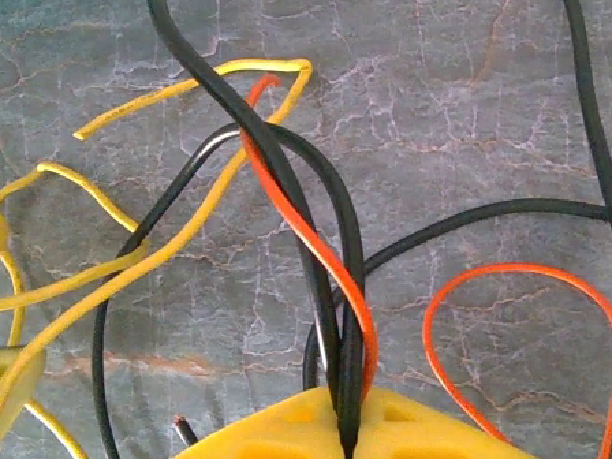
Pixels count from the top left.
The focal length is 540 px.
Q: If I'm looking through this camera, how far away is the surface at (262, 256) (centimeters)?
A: about 15.2 cm
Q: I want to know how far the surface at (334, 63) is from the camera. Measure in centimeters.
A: about 14.6 cm
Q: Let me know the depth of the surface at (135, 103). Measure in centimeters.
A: about 17.1 cm
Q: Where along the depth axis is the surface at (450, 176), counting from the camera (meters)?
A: about 0.133 m
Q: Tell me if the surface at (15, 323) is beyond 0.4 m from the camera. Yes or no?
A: no
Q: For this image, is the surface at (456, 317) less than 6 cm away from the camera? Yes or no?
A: no
